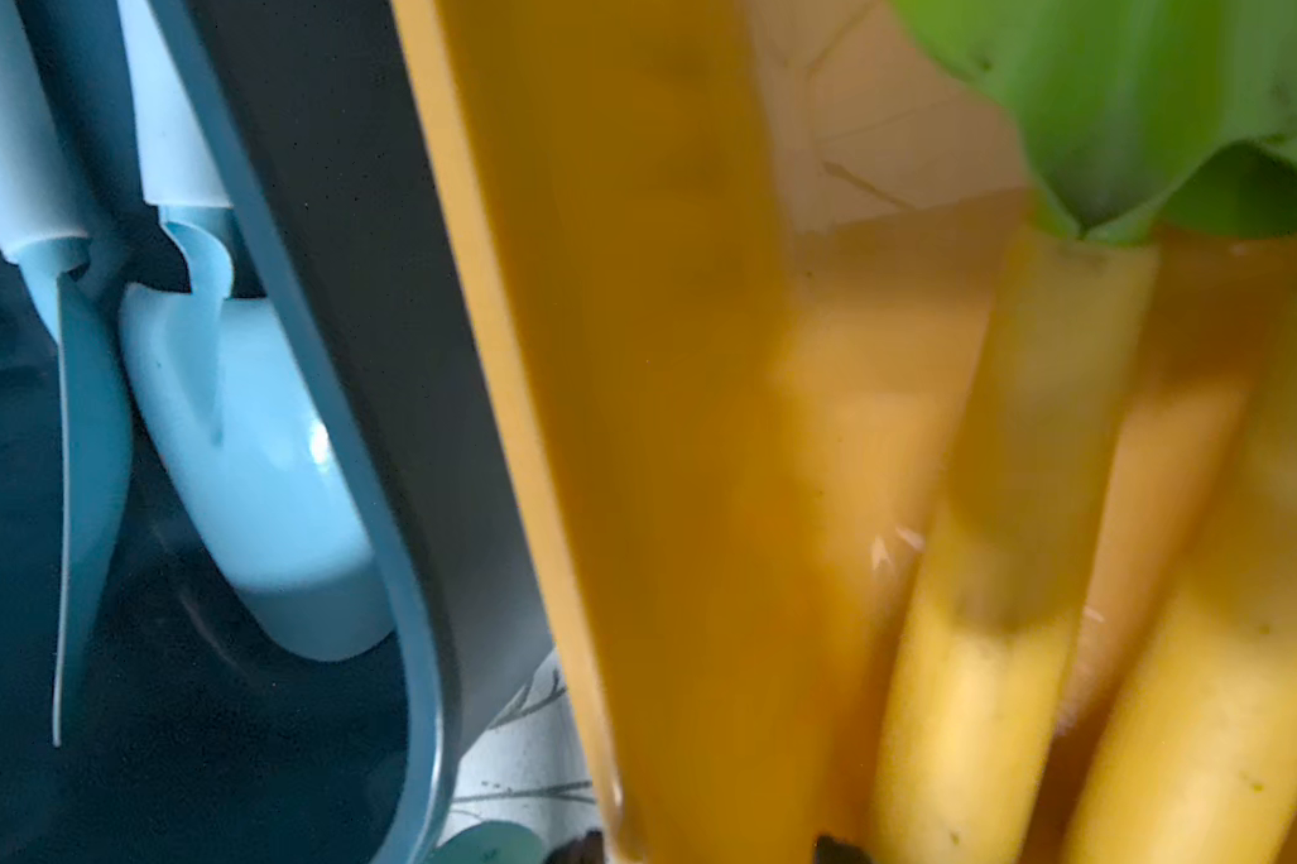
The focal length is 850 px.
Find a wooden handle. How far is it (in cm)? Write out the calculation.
Position in the image: (994, 619)
Opposite edges: (925, 551), (1084, 591)
Apparent size = √((1084 - 925)² + (591 - 551)²) = 164 px
True size ≈ 2.1 cm
Depth = focal length · true size / apparent size = 850 · 2.1 / 164 = 10.9 cm
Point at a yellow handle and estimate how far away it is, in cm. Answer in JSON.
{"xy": [1204, 756], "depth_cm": 10.7}
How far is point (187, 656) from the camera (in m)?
0.209
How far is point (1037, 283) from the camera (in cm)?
9.8
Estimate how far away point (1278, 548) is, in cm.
9.9
